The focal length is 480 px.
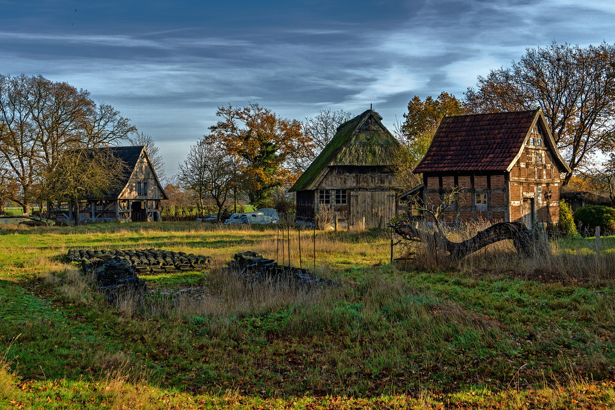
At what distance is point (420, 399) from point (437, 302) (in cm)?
373

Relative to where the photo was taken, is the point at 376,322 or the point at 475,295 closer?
the point at 376,322

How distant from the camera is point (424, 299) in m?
9.29

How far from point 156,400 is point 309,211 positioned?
2608 cm

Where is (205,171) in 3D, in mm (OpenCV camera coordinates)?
(-9302, -3055, 43594)

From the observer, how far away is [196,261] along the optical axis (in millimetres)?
14516

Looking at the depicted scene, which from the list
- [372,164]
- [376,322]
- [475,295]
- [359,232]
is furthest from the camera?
[372,164]

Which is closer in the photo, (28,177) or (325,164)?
(325,164)

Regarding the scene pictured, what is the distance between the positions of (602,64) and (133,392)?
3489 cm

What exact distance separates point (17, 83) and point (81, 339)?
35.4 m

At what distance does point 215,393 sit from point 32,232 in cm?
2606

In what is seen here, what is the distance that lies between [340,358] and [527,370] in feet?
8.41

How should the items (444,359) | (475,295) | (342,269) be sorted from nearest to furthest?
1. (444,359)
2. (475,295)
3. (342,269)

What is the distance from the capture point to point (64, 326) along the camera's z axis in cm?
751

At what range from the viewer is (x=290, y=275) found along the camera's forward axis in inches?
443

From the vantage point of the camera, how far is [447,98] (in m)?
38.1

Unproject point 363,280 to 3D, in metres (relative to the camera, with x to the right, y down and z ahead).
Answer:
(1.33, 1.80, 11.49)

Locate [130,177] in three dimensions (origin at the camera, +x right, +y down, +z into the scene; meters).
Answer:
(-15.43, -2.36, 41.88)

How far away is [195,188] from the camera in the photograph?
44.9 metres

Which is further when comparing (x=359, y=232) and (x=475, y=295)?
(x=359, y=232)

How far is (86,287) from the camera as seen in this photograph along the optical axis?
10.8m

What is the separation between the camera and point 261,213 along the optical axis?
37.0 metres

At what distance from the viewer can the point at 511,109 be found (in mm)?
34750
